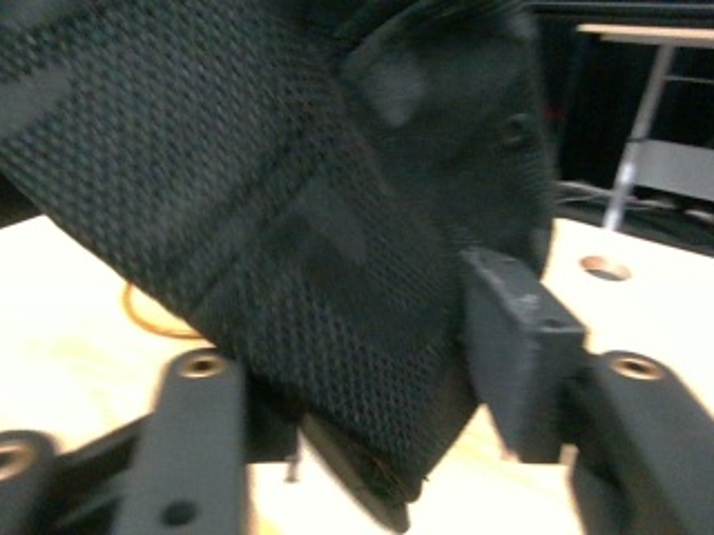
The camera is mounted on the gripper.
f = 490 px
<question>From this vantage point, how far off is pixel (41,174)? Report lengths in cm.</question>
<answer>6.9 cm</answer>
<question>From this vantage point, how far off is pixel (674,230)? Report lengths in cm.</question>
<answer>183.1 cm</answer>
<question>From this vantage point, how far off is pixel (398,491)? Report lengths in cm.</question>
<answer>9.0 cm</answer>
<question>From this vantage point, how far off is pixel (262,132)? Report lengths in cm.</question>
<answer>7.6 cm</answer>
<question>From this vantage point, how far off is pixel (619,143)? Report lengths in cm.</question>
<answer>172.0 cm</answer>
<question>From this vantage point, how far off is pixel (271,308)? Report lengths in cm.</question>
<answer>7.7 cm</answer>
